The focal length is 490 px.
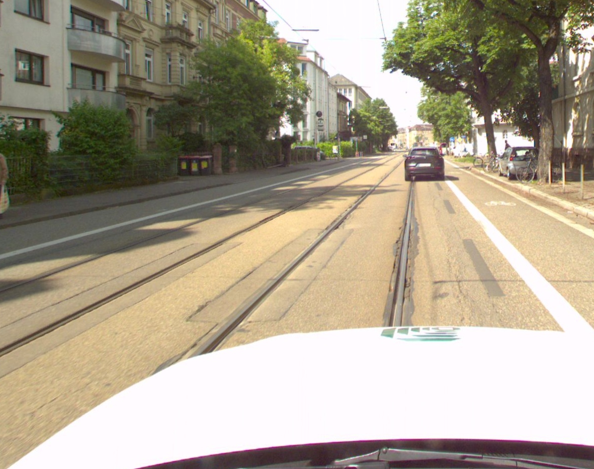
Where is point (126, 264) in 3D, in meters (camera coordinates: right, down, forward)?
(-2.17, 0.33, 7.55)

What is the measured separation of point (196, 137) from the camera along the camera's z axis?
34.3m

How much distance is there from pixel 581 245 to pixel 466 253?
2.00 meters

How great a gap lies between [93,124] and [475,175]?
704 inches

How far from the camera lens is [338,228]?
31.3ft

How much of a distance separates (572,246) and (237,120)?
1054 inches

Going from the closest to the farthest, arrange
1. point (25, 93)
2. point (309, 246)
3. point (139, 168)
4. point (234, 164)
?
1. point (309, 246)
2. point (139, 168)
3. point (25, 93)
4. point (234, 164)

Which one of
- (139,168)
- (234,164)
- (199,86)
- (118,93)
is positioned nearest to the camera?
(139,168)

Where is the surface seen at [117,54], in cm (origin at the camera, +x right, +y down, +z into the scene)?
(-927, -958, 2778)

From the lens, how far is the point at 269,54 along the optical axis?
1293 inches

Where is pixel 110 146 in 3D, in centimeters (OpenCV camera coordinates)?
(-654, -334, 1972)

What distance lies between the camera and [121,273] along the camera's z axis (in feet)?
23.1

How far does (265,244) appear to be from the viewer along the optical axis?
8203 millimetres

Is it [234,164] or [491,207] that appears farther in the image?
[234,164]

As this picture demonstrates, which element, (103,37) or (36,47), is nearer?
(36,47)

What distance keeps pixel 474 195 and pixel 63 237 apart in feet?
35.0

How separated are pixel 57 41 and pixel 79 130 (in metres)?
8.60

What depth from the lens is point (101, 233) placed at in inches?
410

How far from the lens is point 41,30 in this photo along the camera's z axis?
24169 millimetres

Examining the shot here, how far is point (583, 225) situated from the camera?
858cm

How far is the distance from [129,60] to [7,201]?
2137cm

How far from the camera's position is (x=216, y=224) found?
1068cm

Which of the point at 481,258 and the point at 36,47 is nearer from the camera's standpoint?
the point at 481,258
